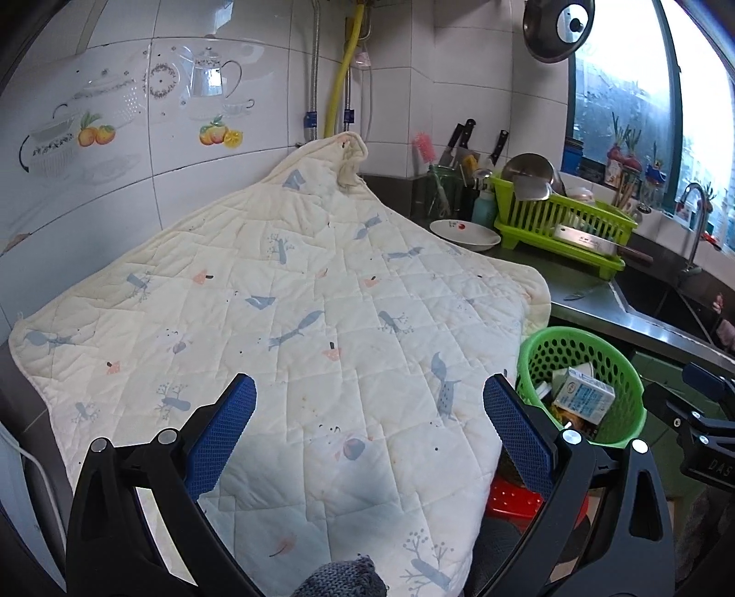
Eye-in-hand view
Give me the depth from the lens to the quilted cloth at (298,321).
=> 0.388 m
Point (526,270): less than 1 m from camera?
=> yes
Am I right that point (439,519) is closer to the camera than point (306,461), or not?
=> yes
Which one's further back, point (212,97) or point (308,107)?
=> point (308,107)
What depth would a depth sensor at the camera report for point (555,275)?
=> 0.565 m
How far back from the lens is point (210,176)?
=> 0.421 m
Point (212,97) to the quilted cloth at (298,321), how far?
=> 0.429 m
